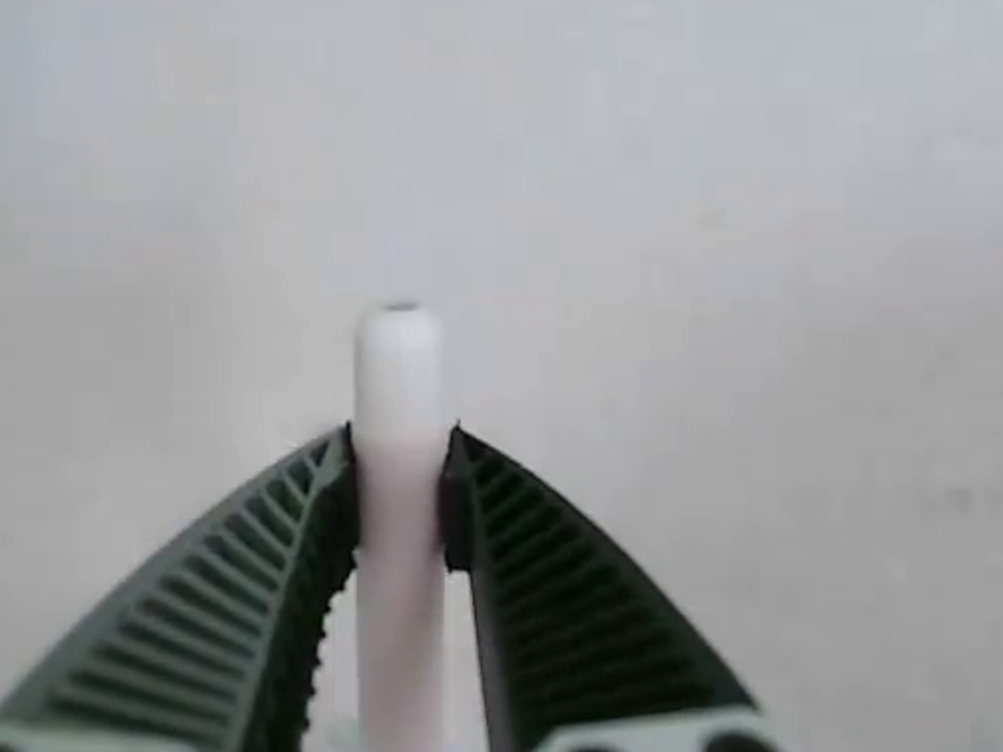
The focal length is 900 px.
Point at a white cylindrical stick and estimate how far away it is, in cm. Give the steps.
Location: (399, 399)
Opposite edges: (361, 538), (441, 538)
Apparent size = 441 - 361 = 80 px
Actual size: about 1.1 cm
Distance = focal length * actual size / apparent size = 900 * 1.1 / 80 = 12.4 cm
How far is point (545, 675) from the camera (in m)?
0.090
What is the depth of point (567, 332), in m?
0.221
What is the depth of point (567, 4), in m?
0.216
